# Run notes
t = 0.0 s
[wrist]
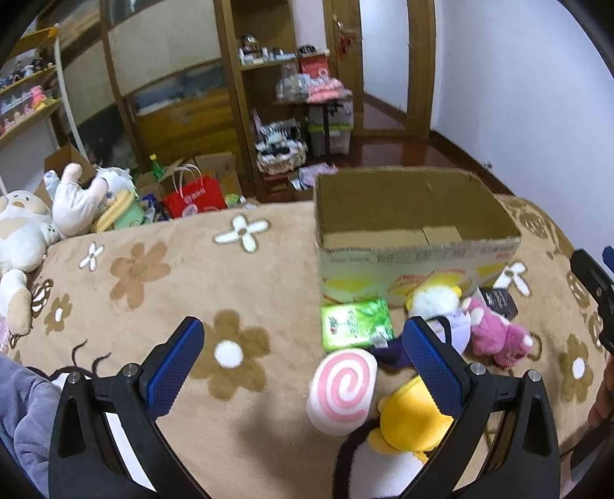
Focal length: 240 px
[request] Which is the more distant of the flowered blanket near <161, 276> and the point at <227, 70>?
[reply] The point at <227, 70>.
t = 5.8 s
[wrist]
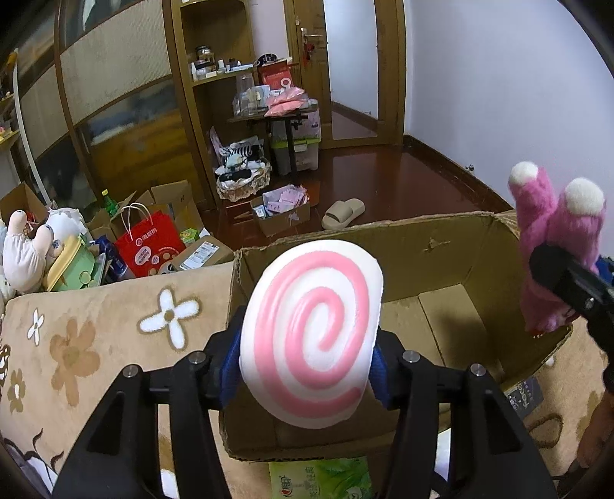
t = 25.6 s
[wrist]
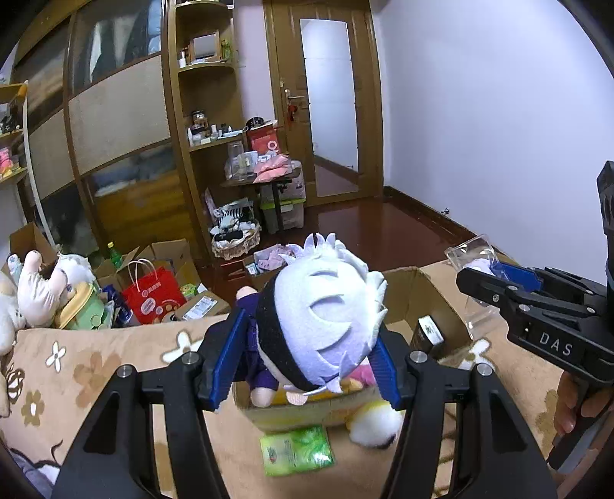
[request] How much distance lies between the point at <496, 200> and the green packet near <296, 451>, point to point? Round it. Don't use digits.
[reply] One hundred forty-two centimetres.
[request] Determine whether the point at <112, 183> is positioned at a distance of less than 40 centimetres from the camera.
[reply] No.
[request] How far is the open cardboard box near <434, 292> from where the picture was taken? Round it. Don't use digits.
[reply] Twenty-six centimetres.
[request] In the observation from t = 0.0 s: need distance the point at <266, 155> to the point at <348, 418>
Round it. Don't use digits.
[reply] One hundred nineteen centimetres.
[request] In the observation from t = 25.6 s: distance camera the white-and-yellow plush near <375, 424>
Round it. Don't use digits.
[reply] Eighteen centimetres.
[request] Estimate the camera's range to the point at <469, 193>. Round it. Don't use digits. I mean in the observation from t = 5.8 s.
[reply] One hundred nineteen centimetres.
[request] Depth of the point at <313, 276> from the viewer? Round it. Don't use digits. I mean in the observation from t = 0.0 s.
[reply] Thirty-one centimetres.
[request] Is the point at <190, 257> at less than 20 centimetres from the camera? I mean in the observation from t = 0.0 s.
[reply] No.
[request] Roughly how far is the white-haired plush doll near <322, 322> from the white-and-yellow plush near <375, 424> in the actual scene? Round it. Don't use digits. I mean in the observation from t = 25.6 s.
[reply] Nineteen centimetres.
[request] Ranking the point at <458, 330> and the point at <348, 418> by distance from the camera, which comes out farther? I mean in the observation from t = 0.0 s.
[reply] The point at <458, 330>.
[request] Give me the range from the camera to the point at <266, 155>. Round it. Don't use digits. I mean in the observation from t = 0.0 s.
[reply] One hundred thirteen centimetres.
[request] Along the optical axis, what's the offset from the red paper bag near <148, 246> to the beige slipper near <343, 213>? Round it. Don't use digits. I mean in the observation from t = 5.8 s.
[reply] Twenty-eight centimetres.
